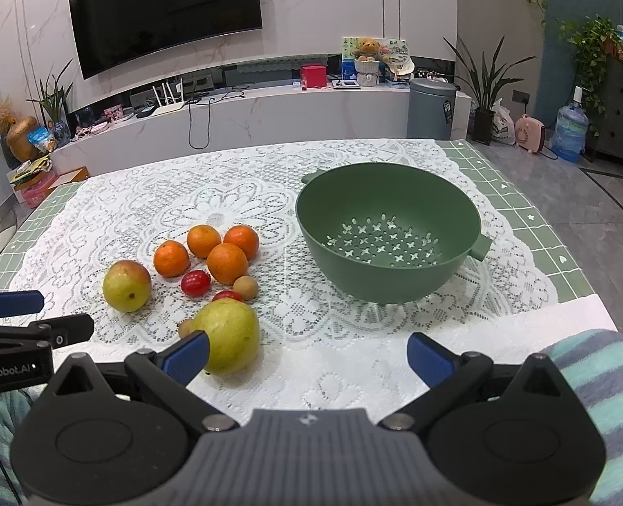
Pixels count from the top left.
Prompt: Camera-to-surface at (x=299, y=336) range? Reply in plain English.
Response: Its depth is about 29.4 cm.

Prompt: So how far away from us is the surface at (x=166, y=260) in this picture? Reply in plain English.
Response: Its depth is about 34.7 cm.

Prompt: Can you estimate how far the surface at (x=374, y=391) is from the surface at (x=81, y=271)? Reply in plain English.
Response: 45.6 cm

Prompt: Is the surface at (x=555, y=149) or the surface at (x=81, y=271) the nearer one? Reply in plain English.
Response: The surface at (x=81, y=271) is in front.

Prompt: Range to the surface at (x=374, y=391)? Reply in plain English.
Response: Looks like 24.7 cm.

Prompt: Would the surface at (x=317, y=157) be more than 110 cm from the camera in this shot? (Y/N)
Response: N

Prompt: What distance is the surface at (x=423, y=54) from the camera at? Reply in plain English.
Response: Looks like 155.6 cm.

